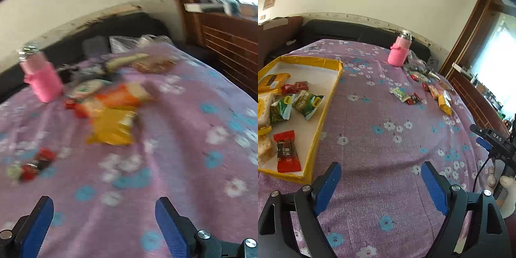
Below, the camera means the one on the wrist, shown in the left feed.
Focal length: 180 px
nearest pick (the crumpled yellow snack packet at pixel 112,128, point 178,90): the crumpled yellow snack packet at pixel 112,128
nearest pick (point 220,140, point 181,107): point 220,140
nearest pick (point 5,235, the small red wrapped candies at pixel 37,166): point 5,235
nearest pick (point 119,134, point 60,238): point 60,238
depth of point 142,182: 19 centimeters
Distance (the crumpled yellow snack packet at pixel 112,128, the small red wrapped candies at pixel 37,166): 14 centimeters
